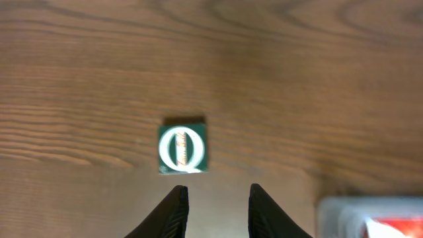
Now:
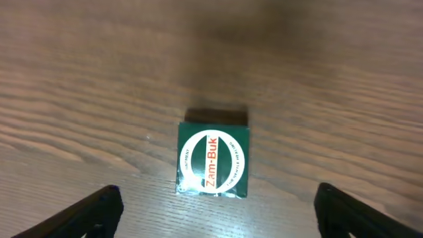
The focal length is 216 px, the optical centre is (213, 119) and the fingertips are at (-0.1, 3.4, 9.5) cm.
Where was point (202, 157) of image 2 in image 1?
[174, 146]
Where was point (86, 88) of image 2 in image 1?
[93, 112]
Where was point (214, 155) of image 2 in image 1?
[184, 144]
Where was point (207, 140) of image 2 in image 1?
[178, 135]
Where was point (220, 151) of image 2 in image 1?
[187, 141]
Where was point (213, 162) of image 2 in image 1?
[184, 149]
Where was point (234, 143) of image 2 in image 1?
[195, 135]
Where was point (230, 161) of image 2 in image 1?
[193, 147]
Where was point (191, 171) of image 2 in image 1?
[168, 157]
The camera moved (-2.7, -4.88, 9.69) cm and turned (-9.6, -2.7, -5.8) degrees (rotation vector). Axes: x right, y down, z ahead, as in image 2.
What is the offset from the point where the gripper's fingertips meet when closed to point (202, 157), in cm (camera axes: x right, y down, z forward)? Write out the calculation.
Same point in image 1: (174, 146)
Lens distortion: small
Corrected for the turn = (174, 146) rotated by (9.6, 2.7, 5.8) degrees = (184, 106)
Shift in y = 106 - 157 = -51 px
Pixels from centre = 106 - 119 = -13 px
Depth = (focal length * move down - pixels from centre * move ahead) / shift = (216 * (-4.88) - (-13) * 9.69) / (-51) = (-1054.08 - (-125.97)) / (-51) = -928.11 / (-51) = 18.2 cm
Right of the camera = (x - centre x) * depth / focal length = (202 - 213) * 18.2 / 216 = -0.9 cm
Down from the camera = (y - centre y) * depth / focal length = (157 - 119) * 18.2 / 216 = 3.2 cm
From the fingertips = (right, down, depth) - fingertips = (-0.9, 3.2, 18.2) - (-0.1, 3.4, 9.5) = (-0.8, -0.2, 8.7) cm
Between the fingers? no
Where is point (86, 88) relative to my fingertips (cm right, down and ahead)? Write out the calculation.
Same point in image 1: (93, 112)
Lens distortion: small
Corrected for the turn = (93, 112) rotated by (9.6, 2.7, 5.8) degrees = (106, 64)
Shift in y = 64 - 88 = -24 px
Pixels from centre = 64 - 119 = -55 px
Depth = (focal length * move down - pixels from centre * move ahead) / shift = (216 * (-4.88) - (-55) * 9.69) / (-24) = (-1054.08 - (-532.95)) / (-24) = -521.13 / (-24) = 21.7 cm
Right of the camera: about -12.9 cm
Down from the camera: about -3.2 cm
From the fingertips = (right, down, depth) - fingertips = (-12.9, -3.2, 21.7) - (-0.1, 3.4, 9.5) = (-12.8, -6.6, 12.2) cm
Between the fingers? no
